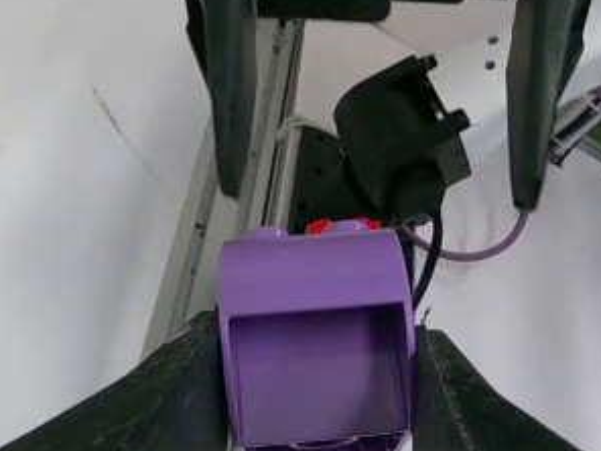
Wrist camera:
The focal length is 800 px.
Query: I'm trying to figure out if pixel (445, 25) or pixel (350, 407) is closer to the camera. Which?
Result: Pixel (350, 407).
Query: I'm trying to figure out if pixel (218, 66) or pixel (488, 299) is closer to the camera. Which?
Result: Pixel (218, 66).
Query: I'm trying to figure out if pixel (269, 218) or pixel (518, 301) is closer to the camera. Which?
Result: Pixel (269, 218).
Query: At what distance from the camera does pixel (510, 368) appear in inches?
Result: 24.6 inches.
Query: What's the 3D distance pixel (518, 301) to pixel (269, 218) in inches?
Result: 9.6 inches.
